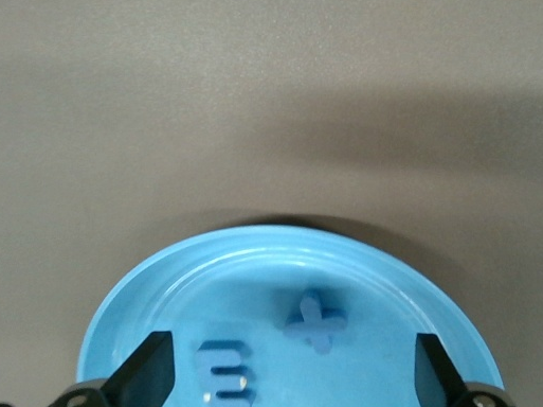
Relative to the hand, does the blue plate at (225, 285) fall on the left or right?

left

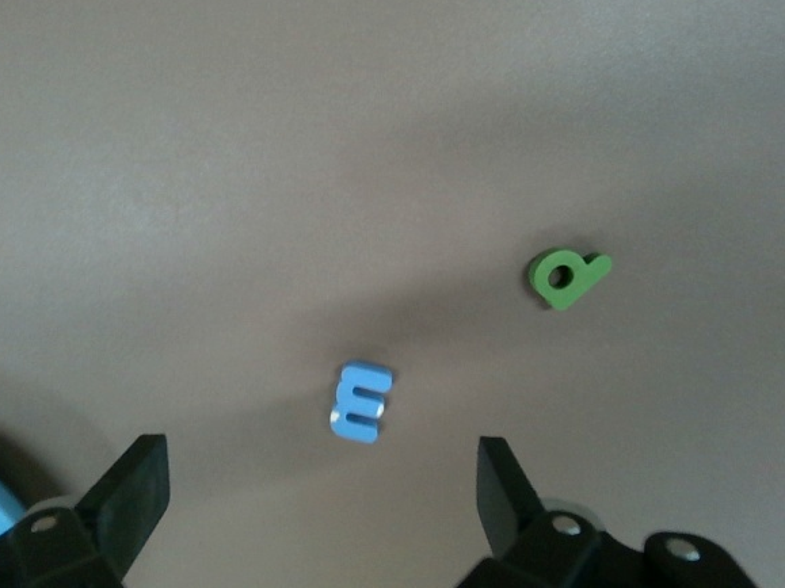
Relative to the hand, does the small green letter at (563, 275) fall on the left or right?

right

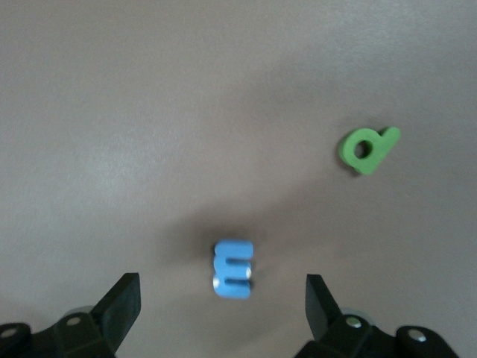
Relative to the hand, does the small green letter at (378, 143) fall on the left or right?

right

